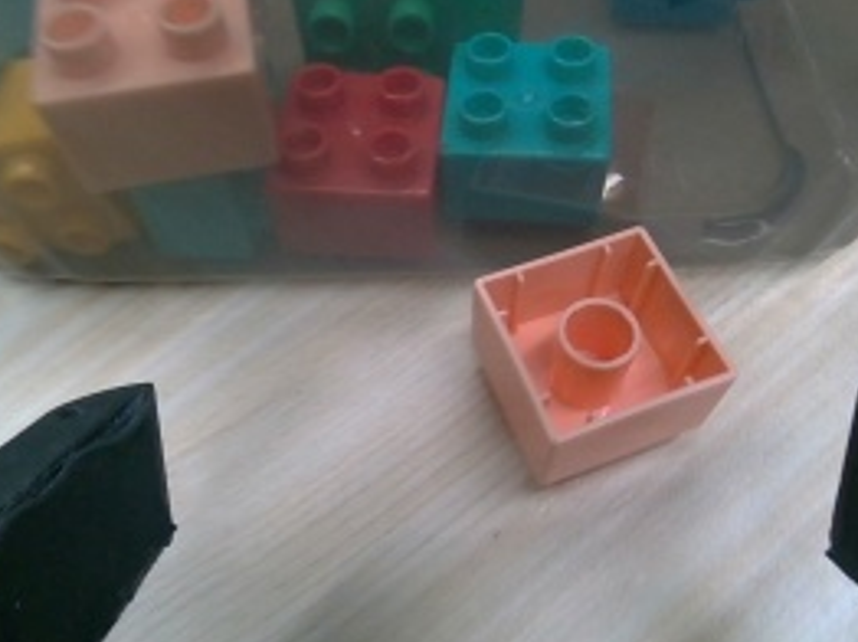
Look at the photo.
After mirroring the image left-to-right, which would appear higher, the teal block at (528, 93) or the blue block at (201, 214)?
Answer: The teal block.
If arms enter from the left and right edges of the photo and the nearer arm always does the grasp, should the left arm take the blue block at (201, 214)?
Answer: Yes.
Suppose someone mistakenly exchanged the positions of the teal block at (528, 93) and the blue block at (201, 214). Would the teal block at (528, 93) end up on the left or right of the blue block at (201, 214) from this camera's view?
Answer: Left.
